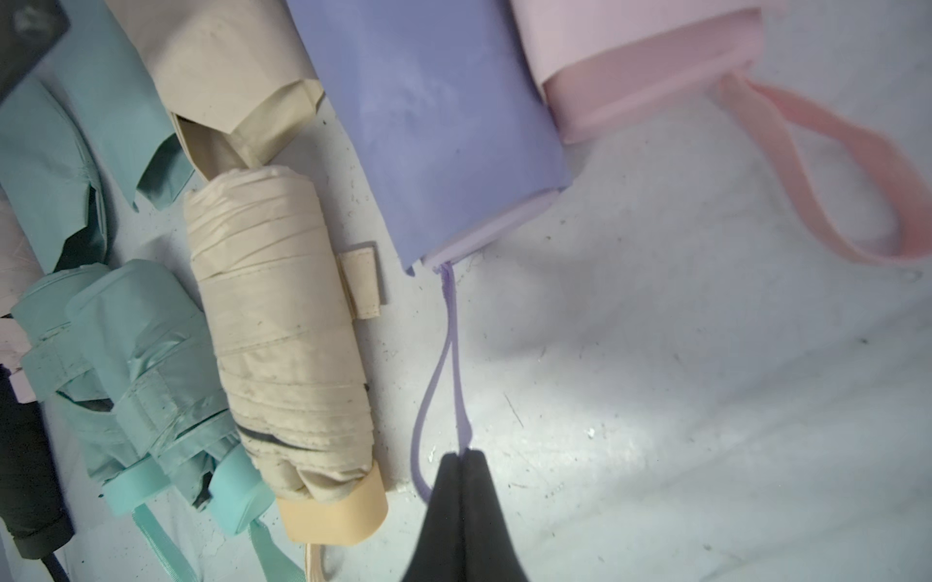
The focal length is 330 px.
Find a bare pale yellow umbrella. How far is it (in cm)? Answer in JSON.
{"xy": [282, 352], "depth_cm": 13.0}
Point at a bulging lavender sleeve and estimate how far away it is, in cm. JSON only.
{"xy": [429, 115], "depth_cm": 9.8}
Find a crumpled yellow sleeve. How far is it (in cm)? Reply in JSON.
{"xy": [227, 59], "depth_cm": 13.9}
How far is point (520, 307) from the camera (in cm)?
13.2
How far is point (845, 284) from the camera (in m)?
0.094
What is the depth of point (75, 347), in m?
0.211
